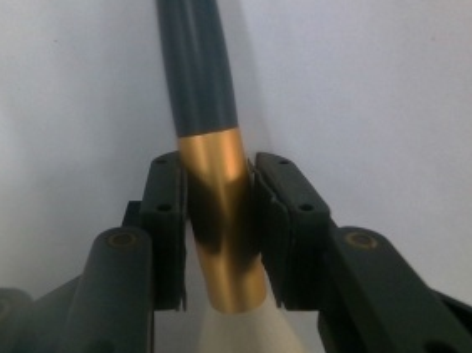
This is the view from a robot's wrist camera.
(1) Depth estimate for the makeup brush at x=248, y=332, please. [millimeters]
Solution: around 117 millimeters
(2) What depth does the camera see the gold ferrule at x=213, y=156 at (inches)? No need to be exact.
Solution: around 3 inches
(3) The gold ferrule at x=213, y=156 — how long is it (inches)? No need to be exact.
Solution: around 2 inches
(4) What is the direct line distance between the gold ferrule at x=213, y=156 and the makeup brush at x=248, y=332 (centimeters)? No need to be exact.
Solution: around 7 centimeters
